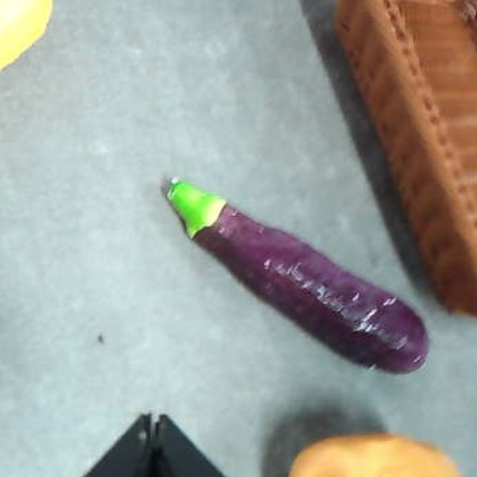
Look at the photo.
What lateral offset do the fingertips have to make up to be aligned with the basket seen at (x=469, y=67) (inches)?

9.0 in to the right

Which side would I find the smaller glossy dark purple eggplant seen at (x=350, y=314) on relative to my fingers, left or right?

Right

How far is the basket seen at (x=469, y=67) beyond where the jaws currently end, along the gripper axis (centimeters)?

37.6 cm

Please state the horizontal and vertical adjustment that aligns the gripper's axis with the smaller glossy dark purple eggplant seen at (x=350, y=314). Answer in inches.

4.0 in to the right / 1.8 in down

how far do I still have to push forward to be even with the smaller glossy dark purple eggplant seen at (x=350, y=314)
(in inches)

7.5 in

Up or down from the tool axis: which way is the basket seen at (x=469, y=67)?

Up

